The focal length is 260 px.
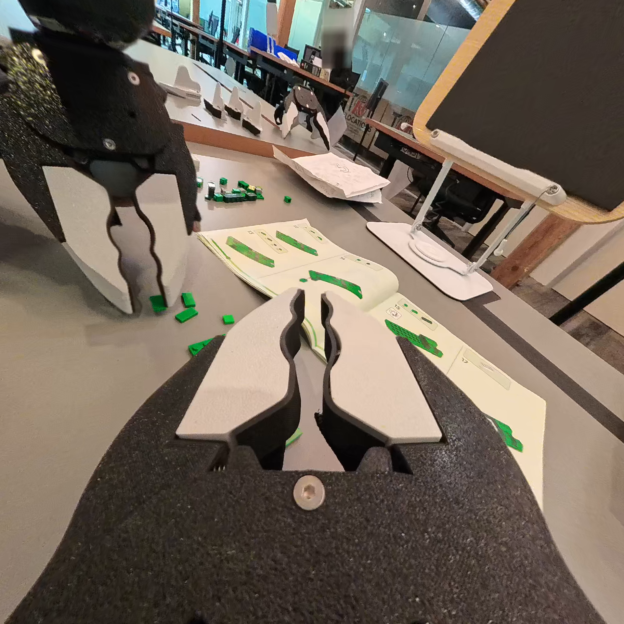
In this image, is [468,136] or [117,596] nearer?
[117,596]

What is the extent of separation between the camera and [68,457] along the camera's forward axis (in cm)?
12.8

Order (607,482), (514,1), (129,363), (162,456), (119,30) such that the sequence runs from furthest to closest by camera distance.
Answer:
(514,1)
(607,482)
(129,363)
(119,30)
(162,456)

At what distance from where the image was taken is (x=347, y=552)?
0.138 feet

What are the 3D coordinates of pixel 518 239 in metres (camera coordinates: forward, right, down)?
(3.176, 2.502, -0.885)

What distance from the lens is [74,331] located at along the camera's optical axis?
0.569ft

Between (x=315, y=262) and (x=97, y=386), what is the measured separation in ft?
0.80

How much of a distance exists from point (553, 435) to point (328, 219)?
1.324 ft

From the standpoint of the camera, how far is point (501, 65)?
37.0 cm

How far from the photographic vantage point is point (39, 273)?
0.20 m

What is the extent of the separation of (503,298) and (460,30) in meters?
4.96

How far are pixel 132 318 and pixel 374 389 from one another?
0.19 m

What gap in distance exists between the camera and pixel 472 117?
0.39 metres

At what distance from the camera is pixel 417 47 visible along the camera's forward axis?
3865 mm

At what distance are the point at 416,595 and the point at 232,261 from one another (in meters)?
0.28

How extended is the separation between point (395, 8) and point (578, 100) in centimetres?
580.4

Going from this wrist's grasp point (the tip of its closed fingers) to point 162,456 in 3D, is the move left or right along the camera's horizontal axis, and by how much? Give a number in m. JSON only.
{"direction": "left", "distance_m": 0.034}

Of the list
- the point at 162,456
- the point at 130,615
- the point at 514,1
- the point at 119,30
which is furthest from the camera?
the point at 514,1

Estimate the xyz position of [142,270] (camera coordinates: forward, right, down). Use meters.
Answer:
(0.231, -0.150, -0.037)

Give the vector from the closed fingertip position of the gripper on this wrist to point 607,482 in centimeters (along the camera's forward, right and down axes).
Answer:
(9.1, 26.4, 16.2)

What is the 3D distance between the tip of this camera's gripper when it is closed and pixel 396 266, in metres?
0.31

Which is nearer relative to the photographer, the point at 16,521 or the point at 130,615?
the point at 130,615

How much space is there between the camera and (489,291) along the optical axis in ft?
1.54

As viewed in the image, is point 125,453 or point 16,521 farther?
point 16,521

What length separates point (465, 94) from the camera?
399mm

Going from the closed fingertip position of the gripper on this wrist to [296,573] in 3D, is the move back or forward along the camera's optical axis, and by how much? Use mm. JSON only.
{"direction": "back", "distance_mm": 103}

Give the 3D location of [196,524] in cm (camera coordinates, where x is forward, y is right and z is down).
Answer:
(4.5, -2.0, 3.7)
